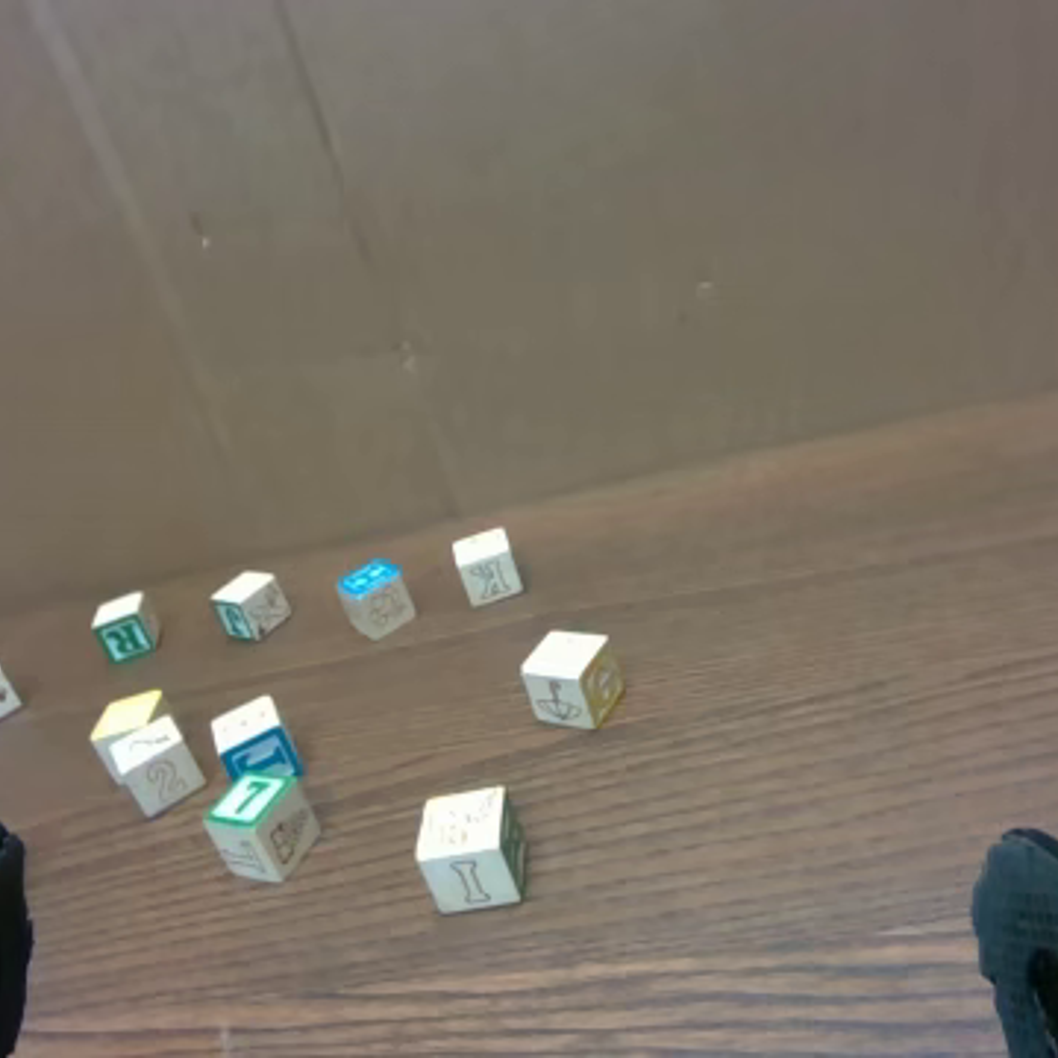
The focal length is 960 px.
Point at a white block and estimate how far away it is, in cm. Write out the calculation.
Position in the image: (468, 847)
Edge pixels: (462, 795), (480, 905)
Size in pixels = √((480 - 462)² + (905 - 795)²) = 111 px
True size ≈ 3.8 cm
Distance = focal length · true size / size in pixels = 960 · 3.8 / 111 = 32.9 cm
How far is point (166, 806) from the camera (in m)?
0.45
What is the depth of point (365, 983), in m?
0.33
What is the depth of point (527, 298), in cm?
59.5
